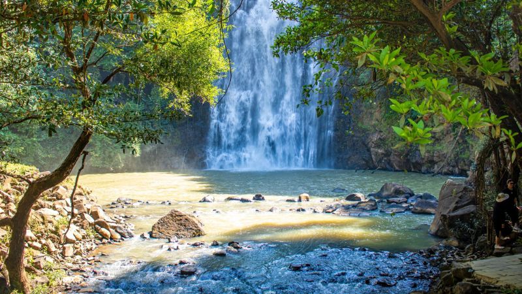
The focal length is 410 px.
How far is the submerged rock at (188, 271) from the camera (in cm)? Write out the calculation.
Opposite edges: (179, 270), (197, 270)
Real span ≈ 37.6 cm
Apparent span = 197 − 179 = 18 px
Depth = focal length × real span ÷ apparent span = 410 × 37.6 ÷ 18 = 856.4 cm
